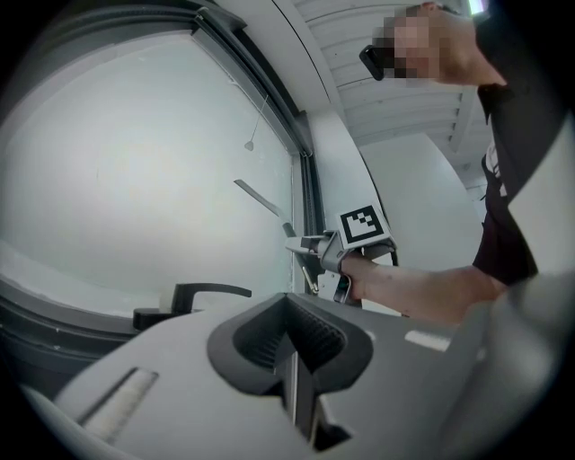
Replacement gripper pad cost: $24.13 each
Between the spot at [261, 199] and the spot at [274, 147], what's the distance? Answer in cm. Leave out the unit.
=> 32
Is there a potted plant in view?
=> no
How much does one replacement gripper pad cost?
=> $24.13
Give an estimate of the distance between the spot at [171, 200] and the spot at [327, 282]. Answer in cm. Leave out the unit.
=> 27
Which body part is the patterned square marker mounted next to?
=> the person's wrist
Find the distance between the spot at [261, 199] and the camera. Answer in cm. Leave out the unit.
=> 37
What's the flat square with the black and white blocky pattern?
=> a fiducial marker
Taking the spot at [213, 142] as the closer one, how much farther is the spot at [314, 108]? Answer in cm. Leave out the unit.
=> 69
